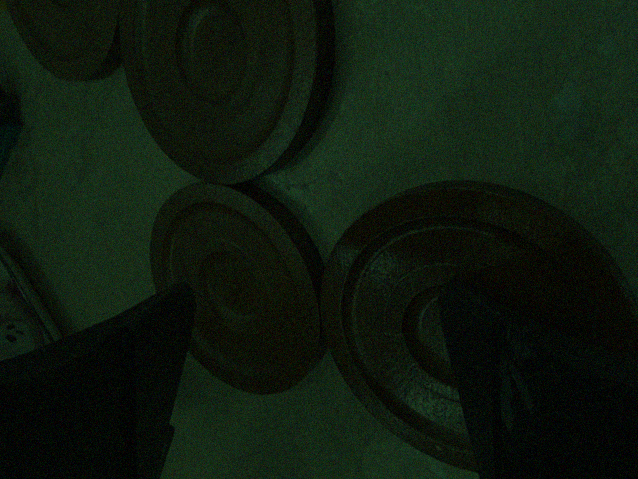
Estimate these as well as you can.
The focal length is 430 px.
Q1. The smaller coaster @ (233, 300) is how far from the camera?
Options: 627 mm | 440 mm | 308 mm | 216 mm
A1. 216 mm

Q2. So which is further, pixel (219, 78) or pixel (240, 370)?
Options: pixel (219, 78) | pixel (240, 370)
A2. pixel (240, 370)

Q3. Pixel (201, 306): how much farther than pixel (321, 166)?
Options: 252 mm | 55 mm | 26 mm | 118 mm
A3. 55 mm

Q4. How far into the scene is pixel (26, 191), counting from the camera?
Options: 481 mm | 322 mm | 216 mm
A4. 322 mm

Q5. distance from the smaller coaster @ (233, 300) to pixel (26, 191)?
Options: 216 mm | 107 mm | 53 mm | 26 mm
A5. 216 mm

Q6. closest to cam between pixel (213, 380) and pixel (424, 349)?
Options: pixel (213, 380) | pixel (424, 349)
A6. pixel (424, 349)

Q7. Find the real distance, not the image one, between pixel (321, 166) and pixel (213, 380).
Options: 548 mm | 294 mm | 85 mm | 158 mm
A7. 158 mm

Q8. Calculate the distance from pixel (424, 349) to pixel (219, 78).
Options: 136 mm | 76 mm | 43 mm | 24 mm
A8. 136 mm

